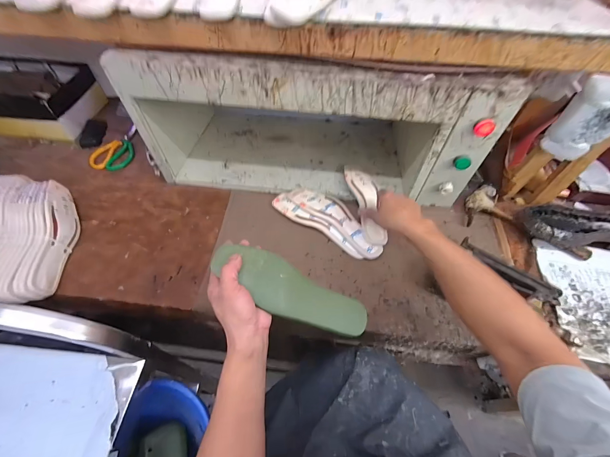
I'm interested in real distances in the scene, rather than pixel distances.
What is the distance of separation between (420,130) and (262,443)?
0.689 m

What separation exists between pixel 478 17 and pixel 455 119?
0.456 feet

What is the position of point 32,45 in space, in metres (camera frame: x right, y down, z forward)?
(-0.714, -0.481, 0.716)

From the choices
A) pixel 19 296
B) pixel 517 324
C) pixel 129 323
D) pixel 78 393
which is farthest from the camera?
pixel 129 323

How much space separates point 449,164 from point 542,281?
285 mm

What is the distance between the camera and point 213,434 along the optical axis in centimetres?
32.6

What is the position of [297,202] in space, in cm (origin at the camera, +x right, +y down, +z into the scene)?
(-1.6, -5.7, 60.0)

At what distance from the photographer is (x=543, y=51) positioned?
38.8 centimetres

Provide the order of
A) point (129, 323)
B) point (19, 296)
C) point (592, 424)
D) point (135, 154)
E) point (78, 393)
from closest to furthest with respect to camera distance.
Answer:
1. point (592, 424)
2. point (78, 393)
3. point (19, 296)
4. point (135, 154)
5. point (129, 323)

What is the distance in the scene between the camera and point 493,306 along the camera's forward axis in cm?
35.7

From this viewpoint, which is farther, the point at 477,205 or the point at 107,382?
the point at 477,205

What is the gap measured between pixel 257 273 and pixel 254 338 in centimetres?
8.3

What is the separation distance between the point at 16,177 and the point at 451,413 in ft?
4.645

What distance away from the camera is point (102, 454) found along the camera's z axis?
0.346m

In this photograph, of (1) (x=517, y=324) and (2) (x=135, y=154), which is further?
(2) (x=135, y=154)

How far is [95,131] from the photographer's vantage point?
0.764m

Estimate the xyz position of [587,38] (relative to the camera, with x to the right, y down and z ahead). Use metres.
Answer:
(0.383, -0.258, 0.370)

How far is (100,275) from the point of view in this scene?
0.515 metres

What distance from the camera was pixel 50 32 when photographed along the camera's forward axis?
1.406ft

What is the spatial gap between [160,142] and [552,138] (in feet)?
2.465

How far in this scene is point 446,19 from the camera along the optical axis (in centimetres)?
39.7

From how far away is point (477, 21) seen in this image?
1.293ft

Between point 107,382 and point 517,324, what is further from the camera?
point 107,382
